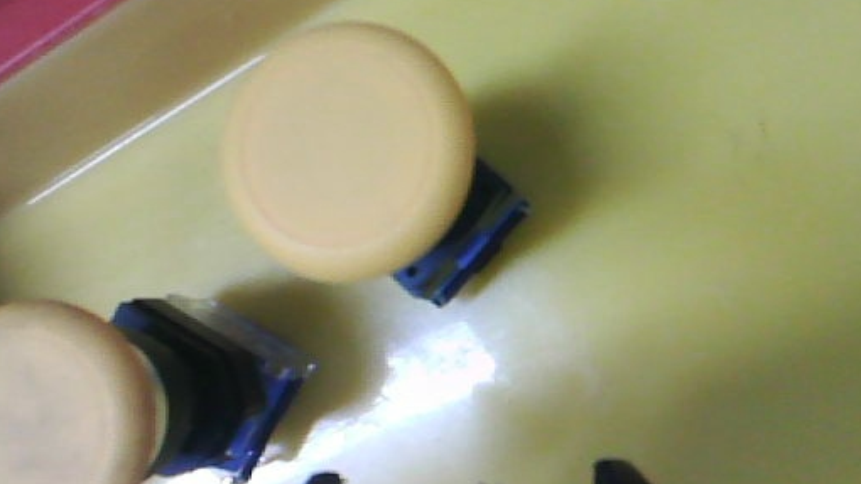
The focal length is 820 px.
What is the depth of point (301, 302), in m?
0.200
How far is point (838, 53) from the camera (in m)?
0.185
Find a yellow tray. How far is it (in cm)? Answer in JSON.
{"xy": [747, 118], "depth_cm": 18.7}
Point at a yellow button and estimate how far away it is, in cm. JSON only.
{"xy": [350, 144], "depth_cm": 12.5}
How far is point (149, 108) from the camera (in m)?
0.207
